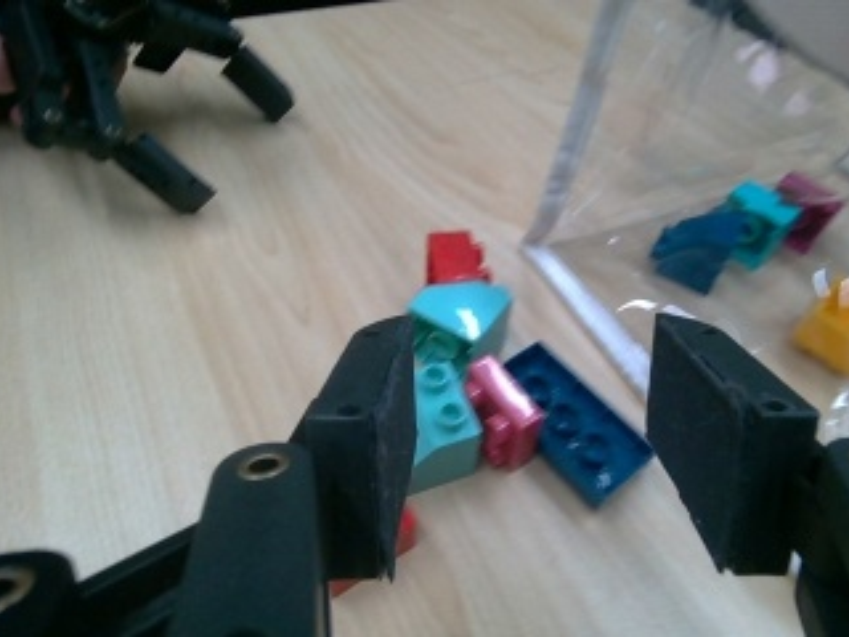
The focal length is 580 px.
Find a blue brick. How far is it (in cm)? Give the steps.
Position in the image: (595, 452)
Edge pixels: (507, 362), (625, 481)
Span in pixels = √((625 - 507)² + (481 - 362)²) = 168 px
Actual span ≈ 6.3 cm
Distance from the camera = focal length · actual span / span in pixels = 580 · 6.3 / 168 = 21.8 cm
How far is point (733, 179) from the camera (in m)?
0.359
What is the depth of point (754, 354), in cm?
26.2
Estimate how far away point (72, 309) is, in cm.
24.2
